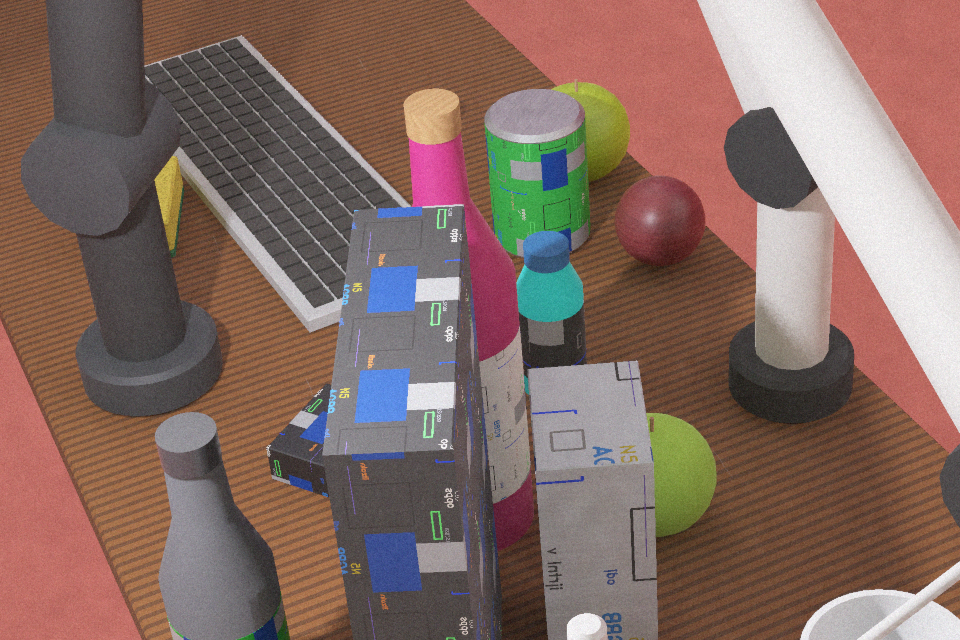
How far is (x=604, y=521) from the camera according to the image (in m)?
0.963

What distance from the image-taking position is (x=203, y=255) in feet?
4.669

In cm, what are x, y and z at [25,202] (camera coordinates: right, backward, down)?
(-37.2, -150.4, -9.6)

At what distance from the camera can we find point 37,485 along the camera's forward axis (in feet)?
7.173

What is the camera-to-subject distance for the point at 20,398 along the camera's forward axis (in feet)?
7.621

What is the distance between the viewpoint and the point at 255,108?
1565 mm

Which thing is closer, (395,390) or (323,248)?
(395,390)

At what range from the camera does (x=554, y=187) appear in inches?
52.82

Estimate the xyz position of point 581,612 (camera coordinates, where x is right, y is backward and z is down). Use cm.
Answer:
(5.5, -100.3, 16.0)

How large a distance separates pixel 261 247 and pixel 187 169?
0.140 metres

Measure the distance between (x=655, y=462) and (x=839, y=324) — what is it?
1.274 metres

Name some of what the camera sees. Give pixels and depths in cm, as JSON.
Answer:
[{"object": "can", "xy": [537, 167], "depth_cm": 132.9}, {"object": "ball", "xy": [660, 220], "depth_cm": 132.1}]

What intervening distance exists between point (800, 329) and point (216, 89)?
63.5 centimetres

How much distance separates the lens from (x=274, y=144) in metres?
1.515

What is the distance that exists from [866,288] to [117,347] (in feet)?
4.407

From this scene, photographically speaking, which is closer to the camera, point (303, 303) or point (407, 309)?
point (407, 309)

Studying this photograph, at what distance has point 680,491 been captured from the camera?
1.095 m

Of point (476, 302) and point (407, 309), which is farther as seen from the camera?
point (476, 302)
